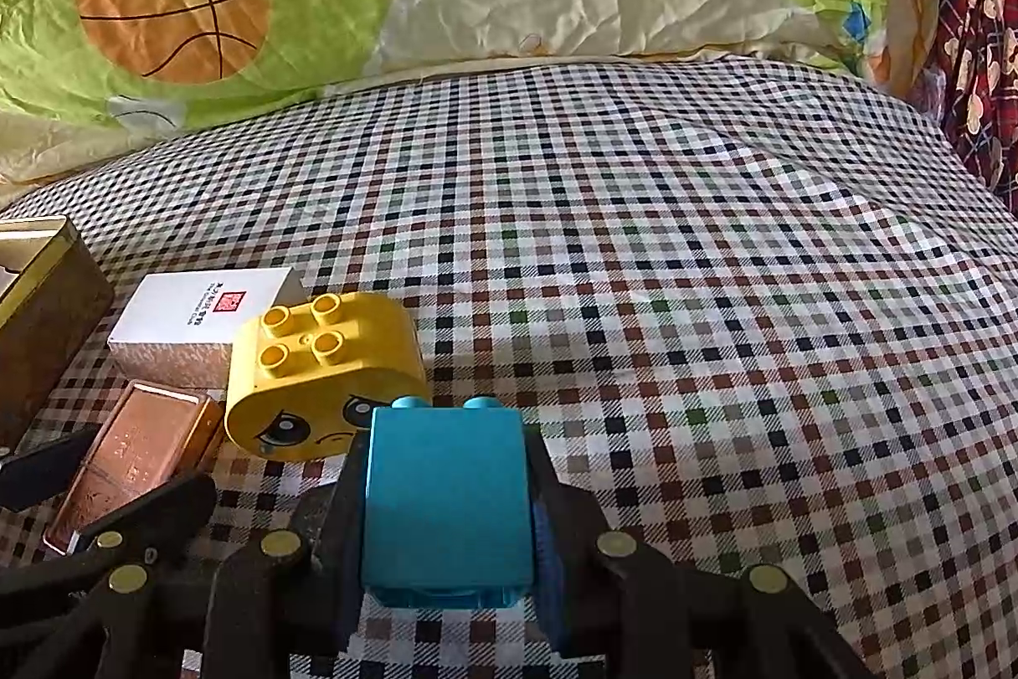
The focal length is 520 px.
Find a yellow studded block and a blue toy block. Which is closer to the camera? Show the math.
Yellow studded block: at (313, 369), depth ≈ 13.3 cm
Blue toy block: at (448, 539), depth ≈ 8.6 cm
Comparison: 8.6 < 13.3
Closer to the camera: blue toy block
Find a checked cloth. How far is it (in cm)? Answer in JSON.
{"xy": [755, 305], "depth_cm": 17.3}
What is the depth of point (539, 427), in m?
0.153
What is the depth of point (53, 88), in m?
0.310
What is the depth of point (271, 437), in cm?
14.4
